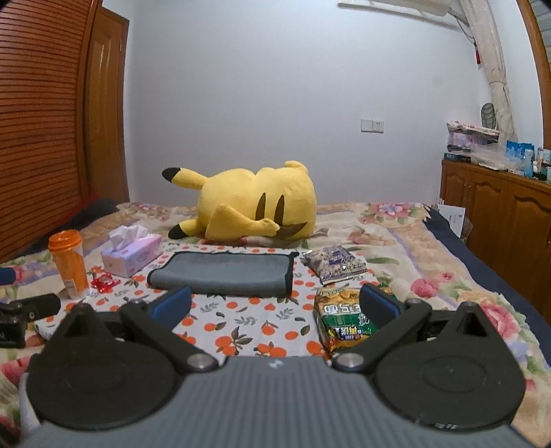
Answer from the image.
<question>Who is nearer to the camera, the red wrapper near x=105, y=283 or the spot at x=124, y=160?</question>
<answer>The red wrapper near x=105, y=283</answer>
<question>Who is nearer to the camera, the green snack bag near x=341, y=319 or the spot at x=163, y=396?</question>
<answer>The spot at x=163, y=396</answer>
<question>Who is nearer to the camera, the spot at x=131, y=142 or the spot at x=475, y=177?</question>
<answer>The spot at x=475, y=177</answer>
<question>Who is nearer to the camera, the spot at x=339, y=186 or the spot at x=472, y=250?</question>
<answer>The spot at x=472, y=250</answer>
<question>How far is the spot at x=475, y=177 to the red wrapper near x=105, y=283, in m?</question>
<answer>1.79 meters</answer>
<question>How far back from the lens is the spot at x=406, y=30, in m?</question>
<answer>1.32 meters</answer>
<question>Please give distance of the green snack bag near x=341, y=319 from the spot at x=339, y=186. Measure in m.</question>
<answer>1.54 meters</answer>
<question>How far is the spot at x=124, y=160 away from the spot at x=131, y=142, in m?</question>
<answer>0.16 meters</answer>
